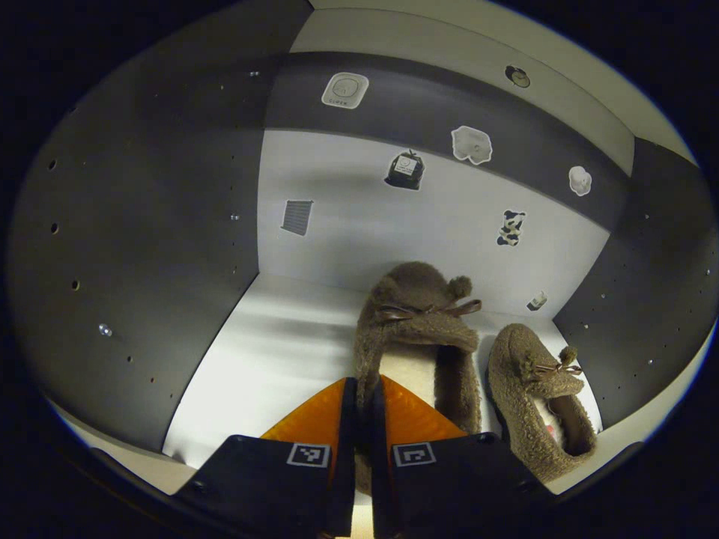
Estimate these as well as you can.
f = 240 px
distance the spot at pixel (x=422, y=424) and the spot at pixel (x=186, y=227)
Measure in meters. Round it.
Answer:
I get 0.19 m.
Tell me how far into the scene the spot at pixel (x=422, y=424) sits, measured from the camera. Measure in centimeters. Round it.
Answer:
Close to 8 cm.
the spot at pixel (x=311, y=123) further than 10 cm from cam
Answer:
yes
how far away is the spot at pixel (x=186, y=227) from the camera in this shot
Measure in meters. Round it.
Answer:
Roughly 0.13 m.
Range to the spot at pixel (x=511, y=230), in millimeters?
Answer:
241 mm.
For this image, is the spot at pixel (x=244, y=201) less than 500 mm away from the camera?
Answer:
yes
